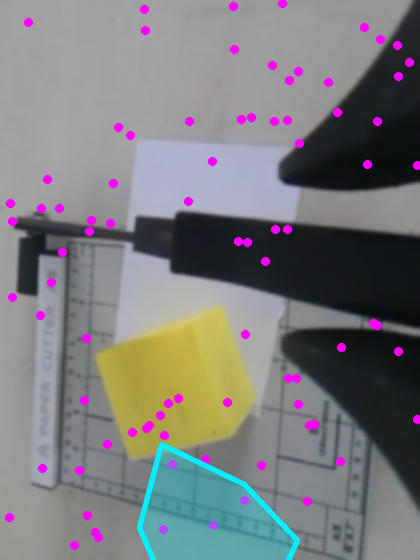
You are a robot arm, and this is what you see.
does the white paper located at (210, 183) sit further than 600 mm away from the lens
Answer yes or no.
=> No.
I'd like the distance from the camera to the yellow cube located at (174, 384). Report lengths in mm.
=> Around 279 mm.
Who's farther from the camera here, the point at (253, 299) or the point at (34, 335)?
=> The point at (34, 335).
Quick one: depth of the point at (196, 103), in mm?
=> Around 356 mm.
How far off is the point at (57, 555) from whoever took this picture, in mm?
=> Around 435 mm.
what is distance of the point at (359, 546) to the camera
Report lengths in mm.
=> Around 324 mm.
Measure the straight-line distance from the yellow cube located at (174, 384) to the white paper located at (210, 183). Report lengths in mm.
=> Around 125 mm.
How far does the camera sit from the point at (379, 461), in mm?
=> Around 351 mm.
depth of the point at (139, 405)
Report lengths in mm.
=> Around 286 mm.
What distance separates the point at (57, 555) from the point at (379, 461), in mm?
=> Around 265 mm.
